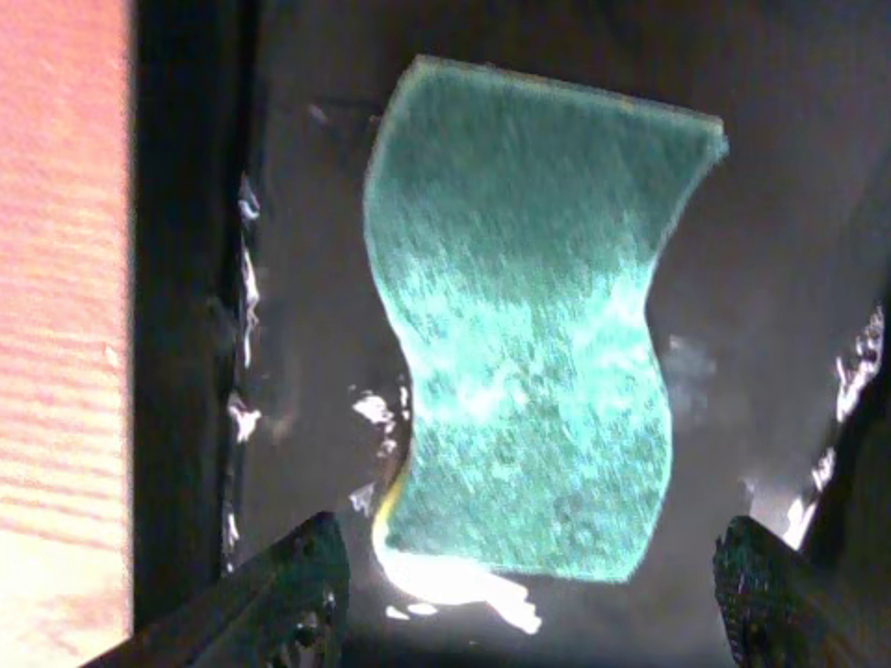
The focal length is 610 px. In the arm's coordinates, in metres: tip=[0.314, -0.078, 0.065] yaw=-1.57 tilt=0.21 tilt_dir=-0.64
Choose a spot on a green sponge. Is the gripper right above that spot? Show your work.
Green sponge: at (535, 173)
Where the gripper would land: (503, 417)
Error right in the picture ≈ 0.007 m
Error up in the picture ≈ 0.056 m
Picture right, in the arm's axes = (cos(yaw), sin(yaw)) = (cos(-1.57), sin(-1.57)) = (0.001, -1.000)
Picture up, in the arm's axes = (-sin(yaw), cos(yaw)) = (1.000, 0.001)
Move = error right × picture right + error up × picture up = 0.007 × (0.001, -1.000) + 0.056 × (1.000, 0.001) = (0.056, -0.007) m
Target = tip + move = (0.314, -0.078) + (0.056, -0.007) = (0.370, -0.085) m
Distance to move = √(0.056² + (-0.007)²) = 0.056 m
Lined up (within 0.02 m)? 0.056 ≥ 0.02, so no
